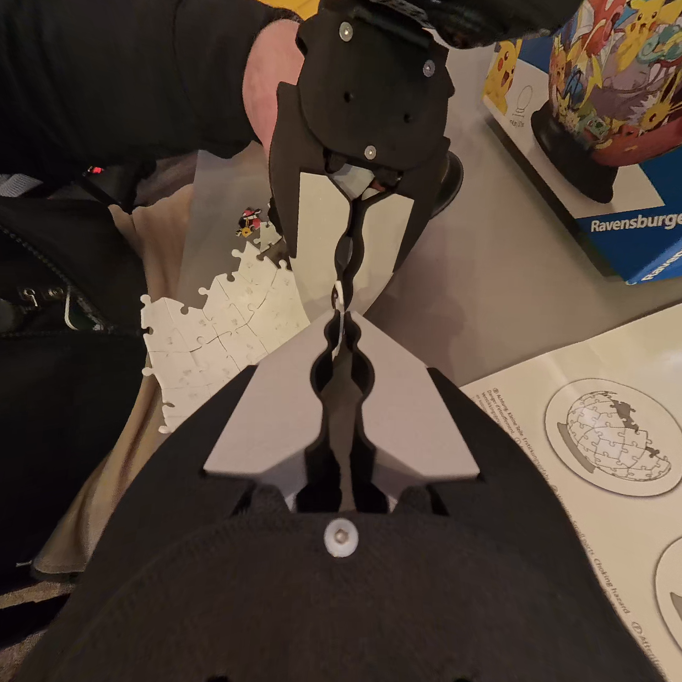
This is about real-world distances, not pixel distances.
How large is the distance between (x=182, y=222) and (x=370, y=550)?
432 mm

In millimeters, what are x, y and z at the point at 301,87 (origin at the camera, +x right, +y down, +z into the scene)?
(-16, -106, 119)

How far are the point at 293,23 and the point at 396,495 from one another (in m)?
0.222

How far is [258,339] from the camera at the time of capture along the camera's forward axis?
0.640 feet

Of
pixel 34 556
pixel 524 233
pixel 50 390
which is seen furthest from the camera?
pixel 34 556

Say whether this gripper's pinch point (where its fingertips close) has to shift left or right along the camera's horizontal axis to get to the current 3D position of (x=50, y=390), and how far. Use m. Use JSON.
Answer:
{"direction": "left", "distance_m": 0.231}

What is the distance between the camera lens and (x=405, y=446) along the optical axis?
7.0 centimetres

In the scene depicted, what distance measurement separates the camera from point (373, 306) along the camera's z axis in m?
0.207

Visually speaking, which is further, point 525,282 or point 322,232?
point 525,282

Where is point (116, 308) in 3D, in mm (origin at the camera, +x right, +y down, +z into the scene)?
(-222, -32, 282)

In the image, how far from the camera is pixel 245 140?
207 mm

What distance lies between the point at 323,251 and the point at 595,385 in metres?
0.151

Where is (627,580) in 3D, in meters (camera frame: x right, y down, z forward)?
(0.110, 0.092, 0.111)

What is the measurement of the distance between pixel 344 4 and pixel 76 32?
7.89 inches

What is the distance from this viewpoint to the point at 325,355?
3.98 inches

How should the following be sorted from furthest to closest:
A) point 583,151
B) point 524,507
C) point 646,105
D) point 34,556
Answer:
point 34,556 → point 583,151 → point 646,105 → point 524,507

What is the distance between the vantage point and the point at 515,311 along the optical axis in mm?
169

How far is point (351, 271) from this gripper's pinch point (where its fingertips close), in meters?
0.030

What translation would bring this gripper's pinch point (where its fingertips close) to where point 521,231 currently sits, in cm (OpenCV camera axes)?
(11.8, -5.7, 3.4)

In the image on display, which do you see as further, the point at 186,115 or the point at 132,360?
the point at 132,360

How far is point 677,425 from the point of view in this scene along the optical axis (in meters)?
0.124

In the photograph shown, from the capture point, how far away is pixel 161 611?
4.1 cm

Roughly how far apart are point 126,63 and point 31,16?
0.076 m

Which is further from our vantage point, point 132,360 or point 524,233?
point 132,360

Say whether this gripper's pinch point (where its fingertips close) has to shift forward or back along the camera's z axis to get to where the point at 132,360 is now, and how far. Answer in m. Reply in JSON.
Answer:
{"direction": "forward", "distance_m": 0.135}

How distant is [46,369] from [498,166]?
38.1 centimetres

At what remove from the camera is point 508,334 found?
0.165 metres
